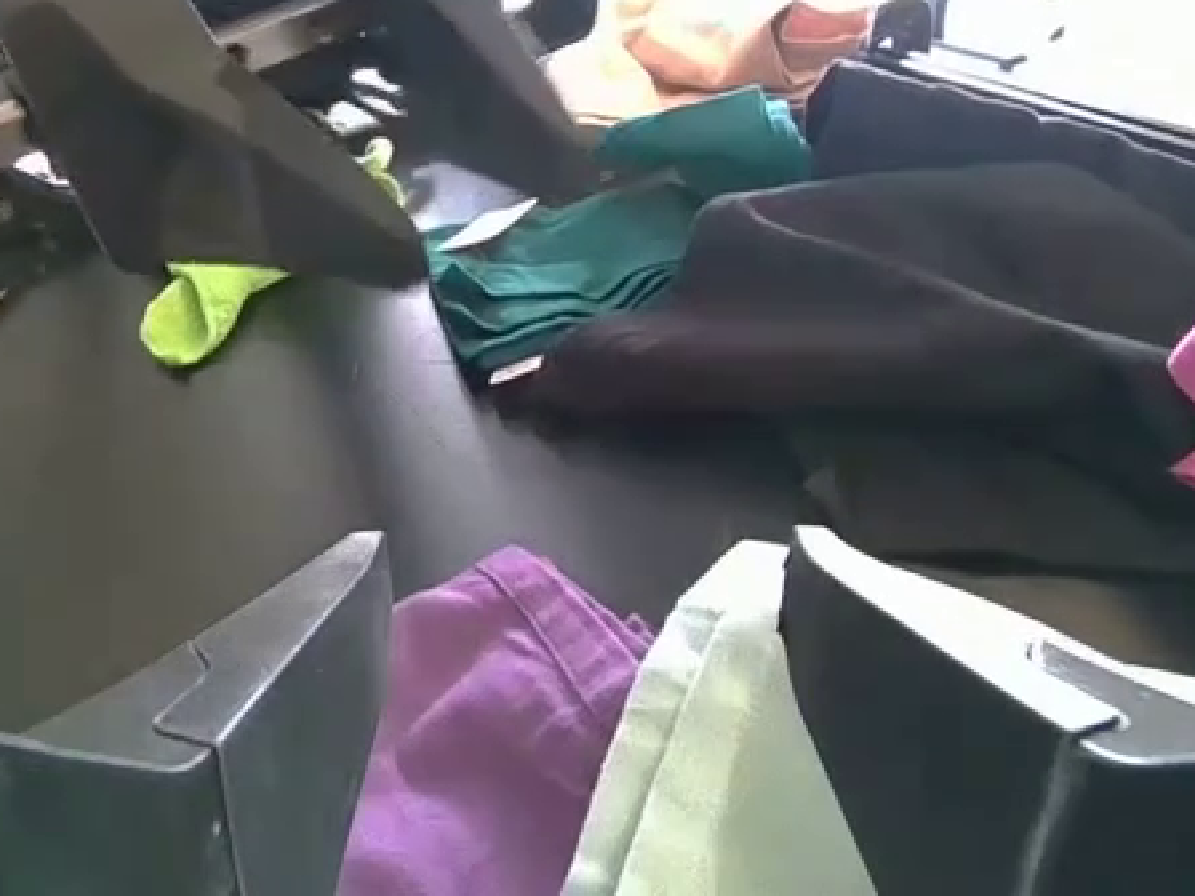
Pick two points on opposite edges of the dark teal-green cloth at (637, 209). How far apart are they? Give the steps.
Real span ≈ 17.5 cm
Edge pixels: (443, 322), (791, 120)
Span in the image = √((791 - 443)² + (322 - 120)²) = 402 px
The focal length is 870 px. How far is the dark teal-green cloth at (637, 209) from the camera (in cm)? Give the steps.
Distance = focal length × real span / span in the image = 870 × 17.5 / 402 = 37.9 cm
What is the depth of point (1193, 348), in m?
0.23
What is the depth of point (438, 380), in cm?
36.6
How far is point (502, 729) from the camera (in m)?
0.21
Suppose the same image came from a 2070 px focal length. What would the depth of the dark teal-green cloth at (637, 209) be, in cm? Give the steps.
Distance = focal length × real span / span in the image = 2070 × 17.5 / 402 = 90.1 cm
